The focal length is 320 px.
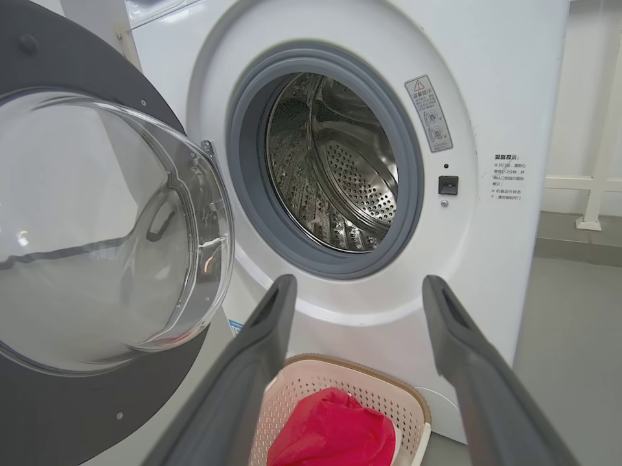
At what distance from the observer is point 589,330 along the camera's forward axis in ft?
2.272

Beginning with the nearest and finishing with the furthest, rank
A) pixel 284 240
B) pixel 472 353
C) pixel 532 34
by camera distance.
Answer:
1. pixel 472 353
2. pixel 532 34
3. pixel 284 240

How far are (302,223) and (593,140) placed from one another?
110.8 cm

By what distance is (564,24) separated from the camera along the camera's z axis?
241 millimetres

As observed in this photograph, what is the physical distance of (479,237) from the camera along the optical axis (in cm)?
34.4

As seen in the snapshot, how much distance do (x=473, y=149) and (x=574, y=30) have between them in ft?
3.542

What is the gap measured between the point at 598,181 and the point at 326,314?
3.488ft

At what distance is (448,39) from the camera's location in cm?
29.6

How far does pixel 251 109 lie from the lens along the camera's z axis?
50.5cm

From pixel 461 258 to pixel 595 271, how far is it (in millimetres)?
887

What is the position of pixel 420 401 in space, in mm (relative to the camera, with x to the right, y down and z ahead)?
(164, 256, 453)

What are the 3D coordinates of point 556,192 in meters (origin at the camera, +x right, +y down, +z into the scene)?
(0.921, -0.157, 1.120)

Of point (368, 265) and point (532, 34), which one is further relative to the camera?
point (368, 265)

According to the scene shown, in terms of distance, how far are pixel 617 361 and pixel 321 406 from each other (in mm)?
666

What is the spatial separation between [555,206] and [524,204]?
1101 millimetres

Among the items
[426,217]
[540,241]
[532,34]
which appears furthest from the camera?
[540,241]

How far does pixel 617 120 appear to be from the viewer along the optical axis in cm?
88.0

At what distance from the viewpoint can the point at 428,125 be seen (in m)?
0.351

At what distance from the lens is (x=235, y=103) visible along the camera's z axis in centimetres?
50.4

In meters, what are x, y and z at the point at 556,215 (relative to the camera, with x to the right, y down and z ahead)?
(0.942, -0.073, 1.143)

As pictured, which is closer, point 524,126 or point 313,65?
point 524,126

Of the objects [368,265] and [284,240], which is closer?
[368,265]

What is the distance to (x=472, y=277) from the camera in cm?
36.6
